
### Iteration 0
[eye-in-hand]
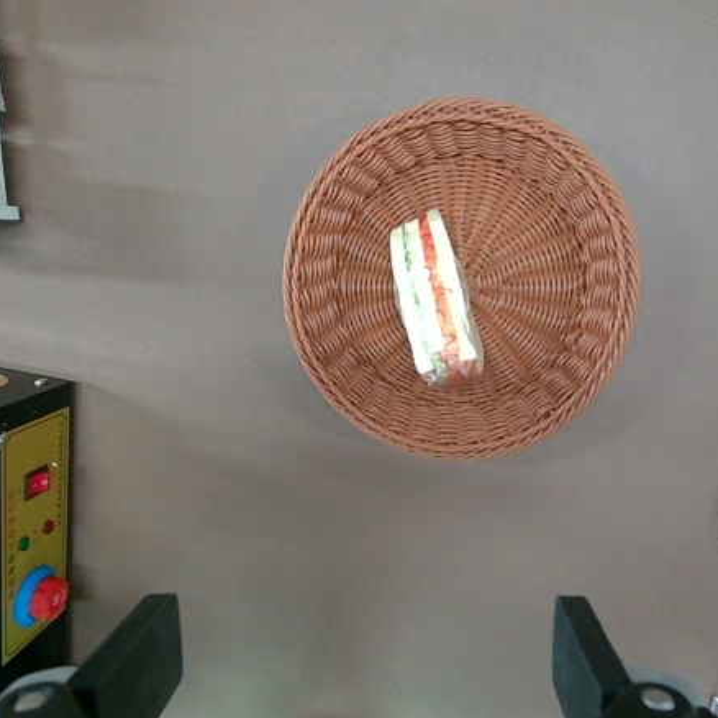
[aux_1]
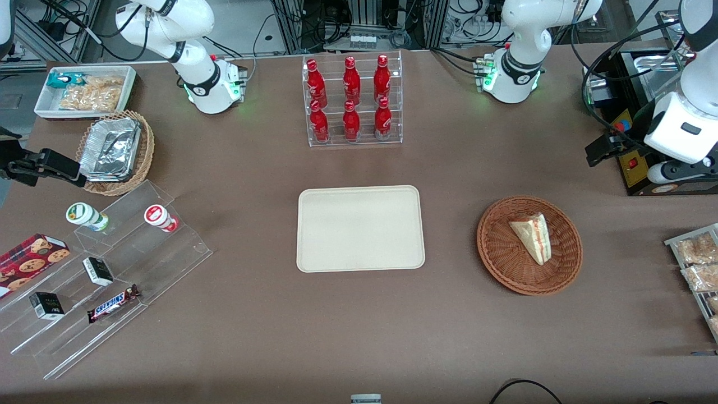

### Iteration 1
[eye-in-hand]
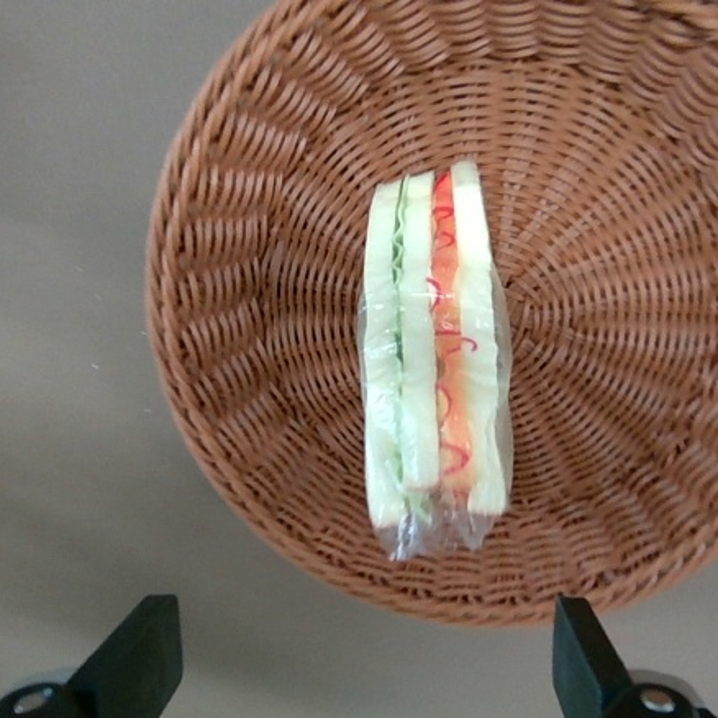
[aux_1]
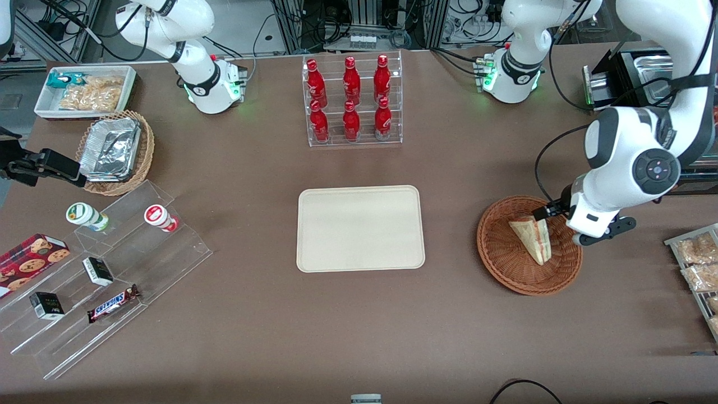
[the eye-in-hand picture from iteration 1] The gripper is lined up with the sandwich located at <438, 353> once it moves 1.9 cm right and 5.9 cm up.
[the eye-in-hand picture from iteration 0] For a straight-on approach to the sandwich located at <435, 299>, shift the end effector 2.6 cm right and 7.6 cm up.
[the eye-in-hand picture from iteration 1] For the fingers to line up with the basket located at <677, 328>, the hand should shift 13.3 cm right.
